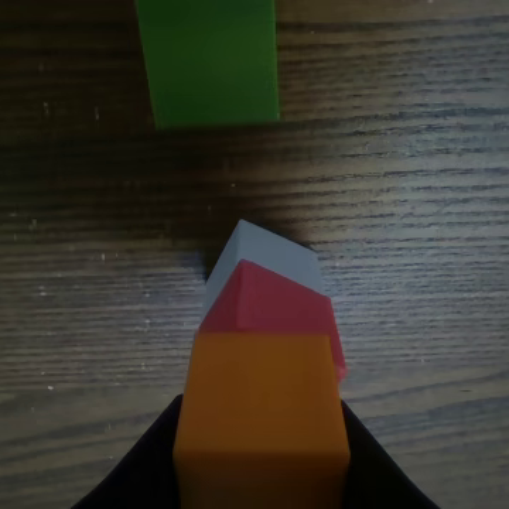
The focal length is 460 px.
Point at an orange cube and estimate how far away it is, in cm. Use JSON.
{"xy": [260, 457], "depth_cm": 6.9}
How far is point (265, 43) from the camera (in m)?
0.087
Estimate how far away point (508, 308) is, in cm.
15.1
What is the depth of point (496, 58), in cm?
11.4
